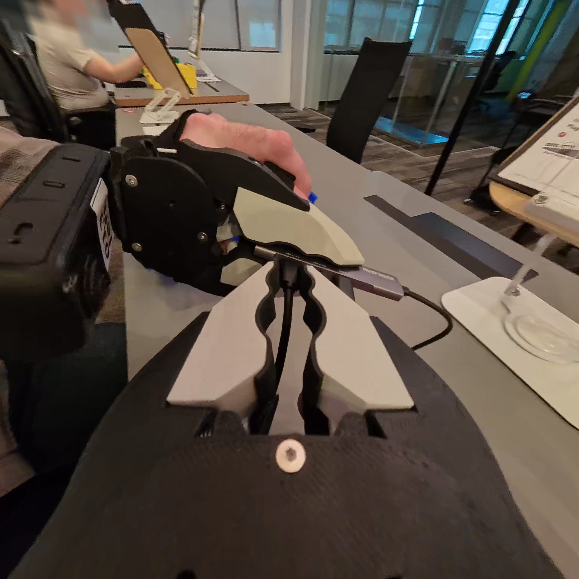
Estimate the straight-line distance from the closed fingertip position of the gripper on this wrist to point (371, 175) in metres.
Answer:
0.755

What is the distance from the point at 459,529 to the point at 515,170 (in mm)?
412

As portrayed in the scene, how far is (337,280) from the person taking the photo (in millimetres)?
151

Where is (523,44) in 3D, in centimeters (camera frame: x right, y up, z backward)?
(391.3, 410.0, -406.5)

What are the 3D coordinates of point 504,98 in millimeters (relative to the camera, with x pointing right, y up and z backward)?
(4060, 3610, -4584)

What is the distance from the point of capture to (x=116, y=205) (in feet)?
0.428

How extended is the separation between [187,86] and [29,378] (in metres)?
1.258

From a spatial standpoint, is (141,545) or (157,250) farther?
(157,250)

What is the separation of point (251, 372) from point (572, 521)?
1.162 ft

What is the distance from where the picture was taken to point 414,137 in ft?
10.936

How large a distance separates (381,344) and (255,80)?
18.444 ft

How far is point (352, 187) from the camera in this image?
2.297 ft

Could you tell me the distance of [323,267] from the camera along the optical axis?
0.152 metres

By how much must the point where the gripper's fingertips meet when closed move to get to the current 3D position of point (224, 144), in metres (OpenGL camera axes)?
(-0.040, 0.073, 0.004)

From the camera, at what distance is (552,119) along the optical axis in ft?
0.977

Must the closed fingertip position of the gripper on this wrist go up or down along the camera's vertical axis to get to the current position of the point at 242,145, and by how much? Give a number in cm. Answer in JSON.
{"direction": "up", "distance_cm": 7.3}

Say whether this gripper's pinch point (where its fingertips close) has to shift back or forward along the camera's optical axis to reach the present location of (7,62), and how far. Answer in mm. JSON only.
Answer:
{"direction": "forward", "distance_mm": 1172}

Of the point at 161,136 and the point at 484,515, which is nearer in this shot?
the point at 484,515

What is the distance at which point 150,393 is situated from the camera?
0.065 metres

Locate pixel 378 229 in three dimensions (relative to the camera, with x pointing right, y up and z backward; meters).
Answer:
(0.200, 0.137, -0.549)

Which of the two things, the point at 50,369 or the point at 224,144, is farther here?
the point at 50,369

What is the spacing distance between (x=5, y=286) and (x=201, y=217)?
0.280ft

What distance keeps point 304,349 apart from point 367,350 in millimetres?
258

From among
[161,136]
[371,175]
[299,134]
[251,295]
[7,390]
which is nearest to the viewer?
[251,295]

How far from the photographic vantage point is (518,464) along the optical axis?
24.6cm

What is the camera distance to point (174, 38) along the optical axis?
357.1 centimetres

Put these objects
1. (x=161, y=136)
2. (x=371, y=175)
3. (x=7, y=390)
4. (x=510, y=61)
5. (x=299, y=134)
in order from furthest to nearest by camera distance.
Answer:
(x=510, y=61), (x=299, y=134), (x=371, y=175), (x=7, y=390), (x=161, y=136)
